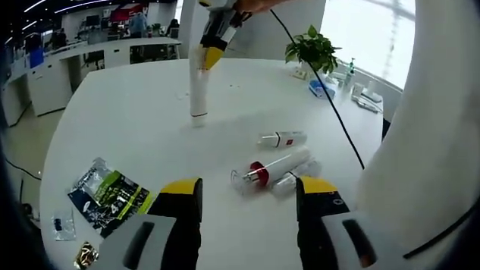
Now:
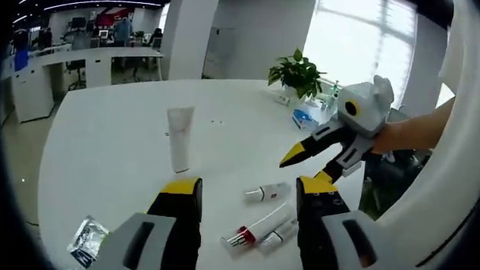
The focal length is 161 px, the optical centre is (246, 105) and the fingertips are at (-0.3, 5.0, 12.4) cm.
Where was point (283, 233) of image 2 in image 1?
[299, 174]
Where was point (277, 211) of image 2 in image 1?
[294, 155]
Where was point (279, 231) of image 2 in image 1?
[295, 172]
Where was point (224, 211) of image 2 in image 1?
[236, 154]
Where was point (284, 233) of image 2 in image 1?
[301, 174]
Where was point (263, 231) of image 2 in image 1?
[278, 170]
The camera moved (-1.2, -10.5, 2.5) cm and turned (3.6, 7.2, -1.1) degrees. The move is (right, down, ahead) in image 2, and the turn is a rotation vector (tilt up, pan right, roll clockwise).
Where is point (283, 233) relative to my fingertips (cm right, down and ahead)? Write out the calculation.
In image 1: (299, 174)
Lens distortion: too large to triangulate
Estimated depth: about 22.4 cm
Right of the camera: about 6.9 cm
Down from the camera: about 24.2 cm
From the fingertips = (right, down, depth) - fingertips = (6.9, 24.2, 22.4) - (-0.3, 5.0, 12.4) = (7.2, 19.2, 10.0) cm
Between the fingers? no
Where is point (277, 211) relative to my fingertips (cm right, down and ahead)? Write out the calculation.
In image 1: (294, 155)
Lens distortion: too large to triangulate
Estimated depth: about 28.2 cm
Right of the camera: about 6.6 cm
Down from the camera: about 22.6 cm
From the fingertips = (right, down, depth) - fingertips = (6.6, 22.6, 28.2) - (-0.3, 5.0, 12.4) = (6.9, 17.6, 15.8) cm
Between the fingers? no
